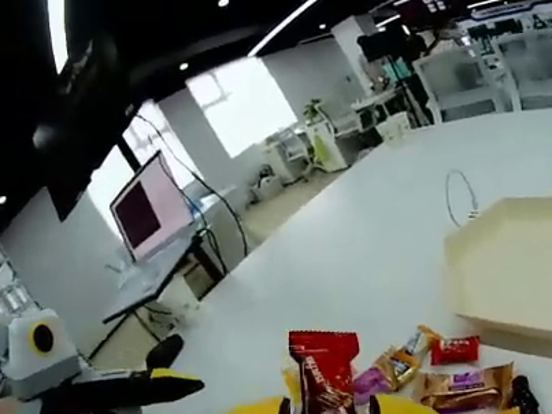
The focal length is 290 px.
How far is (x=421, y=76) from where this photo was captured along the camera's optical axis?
1.583 meters

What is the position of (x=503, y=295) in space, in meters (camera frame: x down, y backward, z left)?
(0.076, -0.202, -0.213)

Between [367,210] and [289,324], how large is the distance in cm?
28.8

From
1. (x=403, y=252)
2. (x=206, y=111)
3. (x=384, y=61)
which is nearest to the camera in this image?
(x=403, y=252)

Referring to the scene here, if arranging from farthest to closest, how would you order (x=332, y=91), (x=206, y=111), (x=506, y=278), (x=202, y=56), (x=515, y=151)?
(x=332, y=91) → (x=206, y=111) → (x=202, y=56) → (x=515, y=151) → (x=506, y=278)

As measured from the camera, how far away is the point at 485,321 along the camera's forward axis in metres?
0.172

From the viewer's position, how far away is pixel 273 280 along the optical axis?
513mm

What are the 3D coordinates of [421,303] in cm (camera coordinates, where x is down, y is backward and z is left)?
(10.0, -26.8, -15.4)

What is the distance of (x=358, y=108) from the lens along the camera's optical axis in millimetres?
3367

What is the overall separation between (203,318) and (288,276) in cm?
20.3

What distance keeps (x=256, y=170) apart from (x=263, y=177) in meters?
0.179

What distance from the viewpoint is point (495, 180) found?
38.5 centimetres

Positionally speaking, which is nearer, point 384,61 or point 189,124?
point 384,61

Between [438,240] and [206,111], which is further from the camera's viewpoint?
[206,111]

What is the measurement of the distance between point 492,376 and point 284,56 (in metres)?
6.257

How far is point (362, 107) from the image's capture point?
3363 mm

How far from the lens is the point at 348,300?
343 millimetres

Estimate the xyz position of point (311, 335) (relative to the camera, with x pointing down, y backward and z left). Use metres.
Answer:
(0.066, -0.138, -0.017)

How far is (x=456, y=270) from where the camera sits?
25.3 cm

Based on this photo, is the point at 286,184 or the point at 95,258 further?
the point at 286,184

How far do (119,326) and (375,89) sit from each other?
5466mm

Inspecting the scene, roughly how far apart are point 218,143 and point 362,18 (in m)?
3.941

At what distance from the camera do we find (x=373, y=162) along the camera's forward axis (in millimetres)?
830
